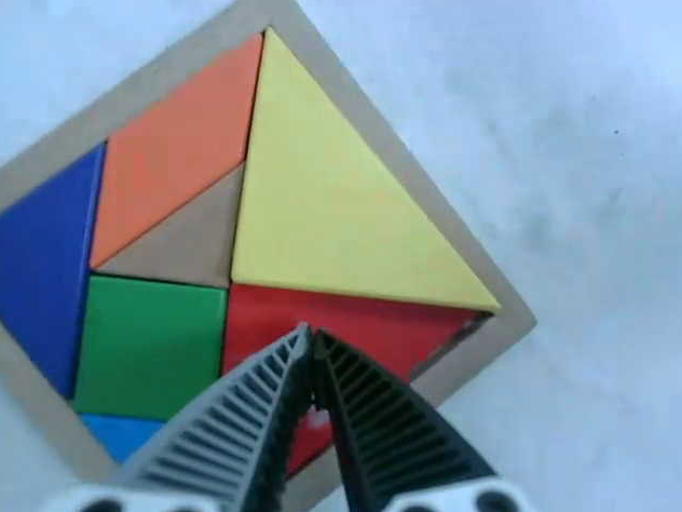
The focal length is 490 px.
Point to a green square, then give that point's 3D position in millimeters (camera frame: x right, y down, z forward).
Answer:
[147, 345], at (-50, 23, 126)

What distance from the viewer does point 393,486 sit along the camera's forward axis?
0.086 meters

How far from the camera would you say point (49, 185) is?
0.123 m

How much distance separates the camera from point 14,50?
124mm

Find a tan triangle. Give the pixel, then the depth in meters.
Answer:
[180, 243], 0.126 meters

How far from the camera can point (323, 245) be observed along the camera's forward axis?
0.422ft

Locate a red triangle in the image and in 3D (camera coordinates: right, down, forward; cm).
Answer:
[368, 326], at (0.7, 1.9, 13.1)

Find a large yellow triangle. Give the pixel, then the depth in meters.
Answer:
(330, 204), 0.128 meters

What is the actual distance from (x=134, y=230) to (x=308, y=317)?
50mm

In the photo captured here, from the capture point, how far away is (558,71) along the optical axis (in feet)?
0.421

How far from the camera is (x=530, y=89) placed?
5.04 inches

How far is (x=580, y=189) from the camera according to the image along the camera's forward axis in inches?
5.20

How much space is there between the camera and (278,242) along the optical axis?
12.8 cm

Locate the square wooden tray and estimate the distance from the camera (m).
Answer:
[517, 315], 0.134 m

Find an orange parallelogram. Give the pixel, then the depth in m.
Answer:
(174,149), 0.125 m

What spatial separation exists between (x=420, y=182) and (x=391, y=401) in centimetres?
5.7

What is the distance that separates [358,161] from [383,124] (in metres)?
0.011

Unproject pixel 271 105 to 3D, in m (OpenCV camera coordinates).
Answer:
(-0.018, -0.039, 0.125)

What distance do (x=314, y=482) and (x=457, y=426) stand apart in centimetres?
4.2

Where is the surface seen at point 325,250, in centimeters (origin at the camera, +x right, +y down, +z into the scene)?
(-0.4, -0.2, 12.9)
